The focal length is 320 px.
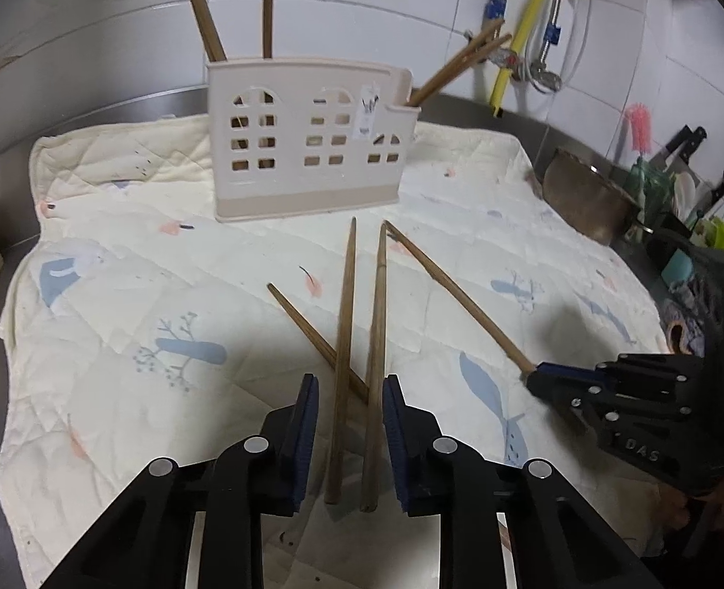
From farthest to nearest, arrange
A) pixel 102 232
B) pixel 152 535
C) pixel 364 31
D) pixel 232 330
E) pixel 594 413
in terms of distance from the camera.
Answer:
pixel 364 31, pixel 102 232, pixel 232 330, pixel 594 413, pixel 152 535

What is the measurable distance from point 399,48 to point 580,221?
1.164 ft

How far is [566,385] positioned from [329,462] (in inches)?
5.74

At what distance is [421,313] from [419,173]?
255 mm

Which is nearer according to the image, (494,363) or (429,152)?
(494,363)

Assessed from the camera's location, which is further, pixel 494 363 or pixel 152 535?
pixel 494 363

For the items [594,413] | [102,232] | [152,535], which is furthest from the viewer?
[102,232]

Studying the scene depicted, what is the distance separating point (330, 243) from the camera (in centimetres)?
26.1

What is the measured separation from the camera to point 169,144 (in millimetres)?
249

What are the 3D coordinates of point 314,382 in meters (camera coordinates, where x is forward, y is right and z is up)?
(0.115, -0.018, -0.033)

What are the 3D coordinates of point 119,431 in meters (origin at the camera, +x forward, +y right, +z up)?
(0.119, -0.126, -0.071)

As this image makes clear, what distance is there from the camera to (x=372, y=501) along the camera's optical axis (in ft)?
0.388

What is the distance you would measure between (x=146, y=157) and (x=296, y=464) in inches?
12.59

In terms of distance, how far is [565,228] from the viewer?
1.279ft

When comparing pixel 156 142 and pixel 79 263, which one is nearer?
pixel 79 263

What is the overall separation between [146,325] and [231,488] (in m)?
0.157

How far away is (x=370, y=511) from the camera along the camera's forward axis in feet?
0.388

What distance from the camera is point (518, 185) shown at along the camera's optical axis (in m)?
0.470

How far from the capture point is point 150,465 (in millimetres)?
60

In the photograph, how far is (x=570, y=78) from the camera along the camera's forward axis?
17.12 inches

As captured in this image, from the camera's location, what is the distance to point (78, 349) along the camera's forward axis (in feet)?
0.467

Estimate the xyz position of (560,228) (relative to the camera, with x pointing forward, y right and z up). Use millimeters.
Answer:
(383, 282, 95)

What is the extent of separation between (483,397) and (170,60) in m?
0.418
